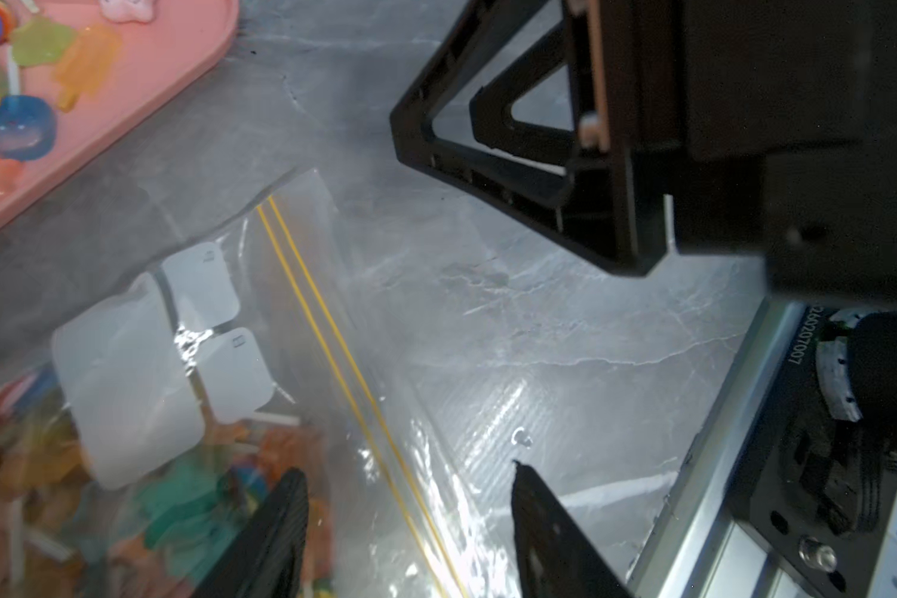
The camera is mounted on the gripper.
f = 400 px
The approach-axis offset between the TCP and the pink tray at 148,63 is 4.6 in.
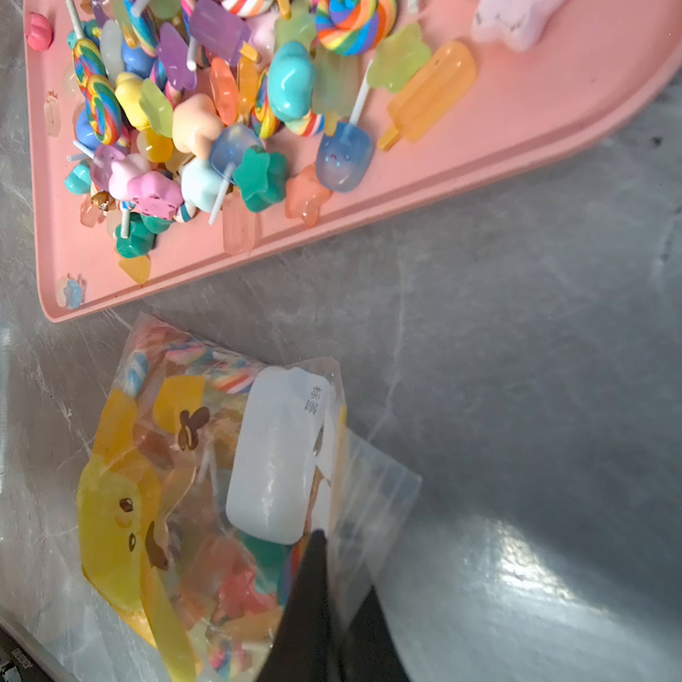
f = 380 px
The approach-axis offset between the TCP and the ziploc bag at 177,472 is 2.1 in.
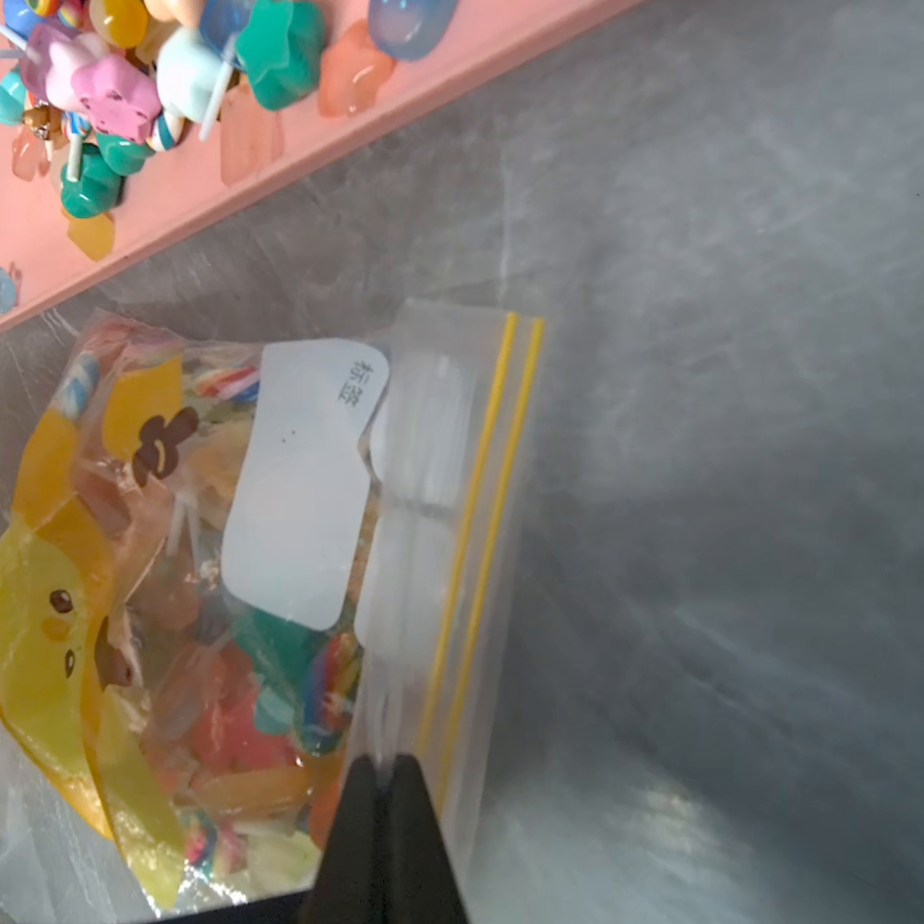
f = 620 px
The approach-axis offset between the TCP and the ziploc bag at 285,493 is 2.1 in.
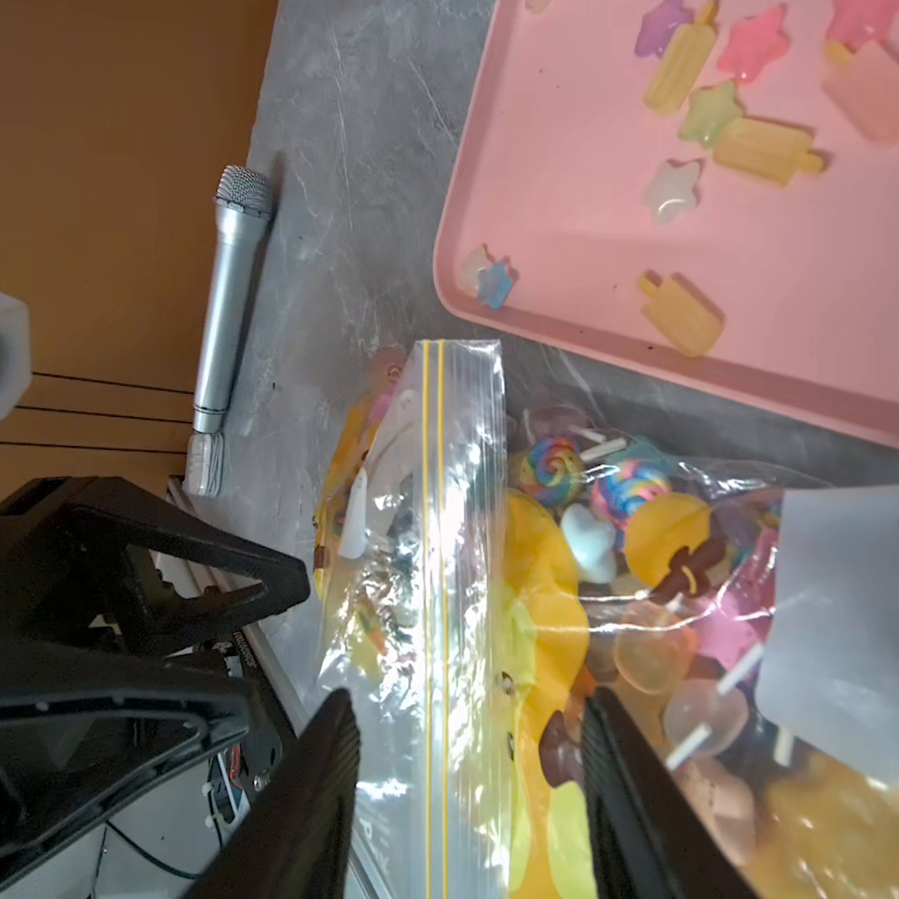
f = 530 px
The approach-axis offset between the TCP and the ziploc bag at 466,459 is 3.2 in.
